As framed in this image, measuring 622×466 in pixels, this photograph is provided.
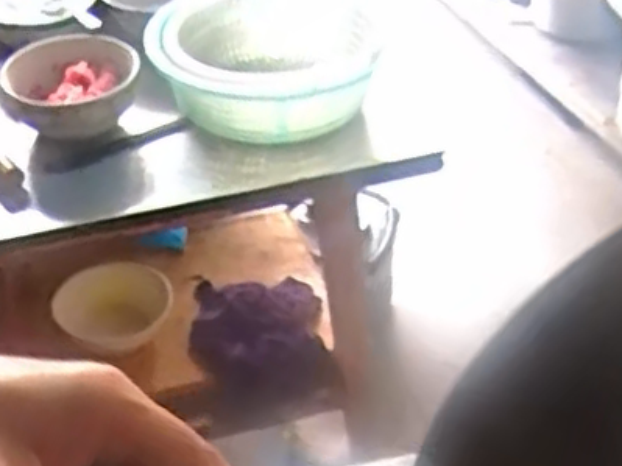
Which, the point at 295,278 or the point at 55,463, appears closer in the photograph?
the point at 55,463

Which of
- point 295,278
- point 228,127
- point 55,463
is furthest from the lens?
point 295,278

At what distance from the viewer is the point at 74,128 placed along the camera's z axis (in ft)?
3.448

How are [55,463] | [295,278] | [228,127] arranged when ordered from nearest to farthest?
[55,463]
[228,127]
[295,278]

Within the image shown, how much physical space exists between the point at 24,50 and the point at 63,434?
0.800m

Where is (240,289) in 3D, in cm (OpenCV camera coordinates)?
(-10.1, 7.9, 140.4)

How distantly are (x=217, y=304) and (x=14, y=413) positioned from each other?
1.071 metres

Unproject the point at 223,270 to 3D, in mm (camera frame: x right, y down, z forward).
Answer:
(-127, 53, 1418)

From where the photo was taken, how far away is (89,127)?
3.432 feet

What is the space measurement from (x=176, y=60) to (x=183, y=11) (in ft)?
0.311

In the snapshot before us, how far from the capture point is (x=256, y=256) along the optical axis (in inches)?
58.08

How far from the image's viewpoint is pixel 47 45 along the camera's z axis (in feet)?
3.443

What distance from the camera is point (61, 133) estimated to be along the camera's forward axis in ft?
3.460

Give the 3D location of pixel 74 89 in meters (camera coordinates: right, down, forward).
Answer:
(-0.253, -0.153, 1.029)

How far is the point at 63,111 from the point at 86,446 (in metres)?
0.765

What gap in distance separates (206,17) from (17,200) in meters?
0.351

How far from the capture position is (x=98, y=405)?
13.38 inches

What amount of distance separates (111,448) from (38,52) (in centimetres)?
79.3

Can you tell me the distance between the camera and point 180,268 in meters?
1.412

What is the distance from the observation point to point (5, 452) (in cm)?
31.8

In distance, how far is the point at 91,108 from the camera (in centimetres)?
103.9

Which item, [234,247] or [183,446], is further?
[234,247]
